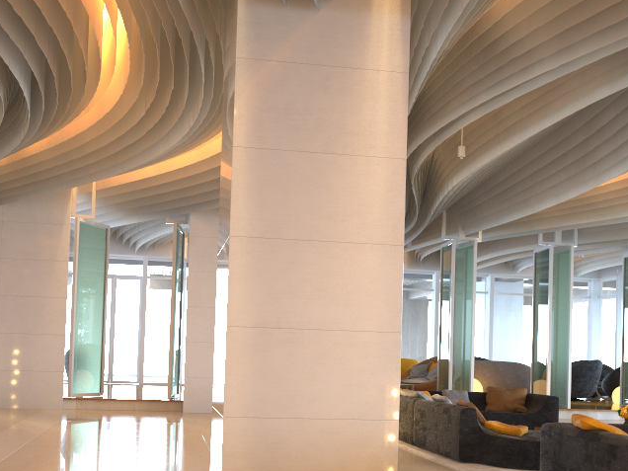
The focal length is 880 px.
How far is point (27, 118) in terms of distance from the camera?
1005cm

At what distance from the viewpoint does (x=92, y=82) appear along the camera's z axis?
10261 mm

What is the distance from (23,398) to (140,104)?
706 cm

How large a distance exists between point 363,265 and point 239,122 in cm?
132

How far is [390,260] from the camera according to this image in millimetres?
6275

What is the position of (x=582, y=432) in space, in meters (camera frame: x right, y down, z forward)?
(1.95, 1.43, 6.26)

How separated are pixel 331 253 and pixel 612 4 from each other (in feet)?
8.94

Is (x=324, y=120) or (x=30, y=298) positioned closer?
(x=324, y=120)

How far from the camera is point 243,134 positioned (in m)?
6.20

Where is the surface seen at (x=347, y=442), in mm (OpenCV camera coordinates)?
(233, 1455, 6046)

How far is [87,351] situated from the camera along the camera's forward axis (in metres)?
15.8

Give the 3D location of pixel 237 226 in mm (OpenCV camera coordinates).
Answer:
(-531, -58, 6114)

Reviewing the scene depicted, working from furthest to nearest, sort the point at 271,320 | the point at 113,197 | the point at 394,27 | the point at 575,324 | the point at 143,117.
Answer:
the point at 575,324, the point at 113,197, the point at 143,117, the point at 394,27, the point at 271,320

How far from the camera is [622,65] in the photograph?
7805 mm

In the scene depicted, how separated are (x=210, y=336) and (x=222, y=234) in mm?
8897

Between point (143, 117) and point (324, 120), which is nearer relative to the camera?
point (324, 120)

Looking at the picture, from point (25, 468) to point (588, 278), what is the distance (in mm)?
20086

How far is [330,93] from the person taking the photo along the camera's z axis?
635 centimetres

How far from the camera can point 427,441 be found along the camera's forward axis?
9.82 m

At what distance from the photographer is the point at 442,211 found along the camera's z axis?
1702 centimetres

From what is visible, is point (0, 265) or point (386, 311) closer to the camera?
point (386, 311)

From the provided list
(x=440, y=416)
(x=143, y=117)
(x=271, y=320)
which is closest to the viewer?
(x=271, y=320)

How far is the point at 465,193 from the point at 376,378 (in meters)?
9.39
